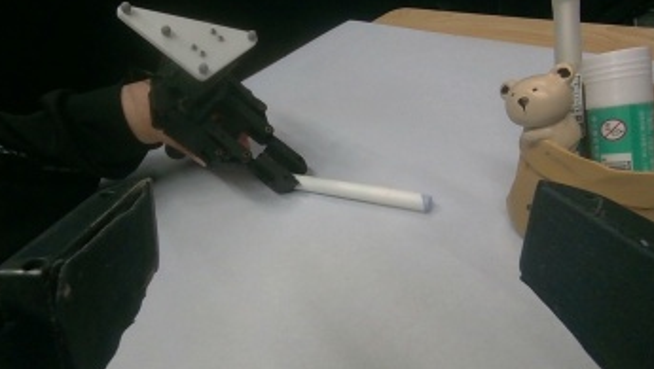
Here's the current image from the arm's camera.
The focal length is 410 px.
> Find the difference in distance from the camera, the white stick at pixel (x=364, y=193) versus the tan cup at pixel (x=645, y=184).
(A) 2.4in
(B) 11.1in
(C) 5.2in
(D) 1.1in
(C)
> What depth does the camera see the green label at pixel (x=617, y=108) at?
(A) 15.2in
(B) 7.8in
(B)
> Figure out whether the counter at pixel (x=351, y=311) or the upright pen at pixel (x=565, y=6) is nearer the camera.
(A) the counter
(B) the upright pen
(B)
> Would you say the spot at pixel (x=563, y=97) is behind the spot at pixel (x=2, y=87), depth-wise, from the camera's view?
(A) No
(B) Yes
(A)
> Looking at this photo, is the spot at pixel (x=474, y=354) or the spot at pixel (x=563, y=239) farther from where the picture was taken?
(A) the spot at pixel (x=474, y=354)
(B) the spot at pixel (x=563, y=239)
(A)
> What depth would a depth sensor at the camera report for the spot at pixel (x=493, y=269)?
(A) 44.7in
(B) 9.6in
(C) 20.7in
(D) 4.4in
(B)
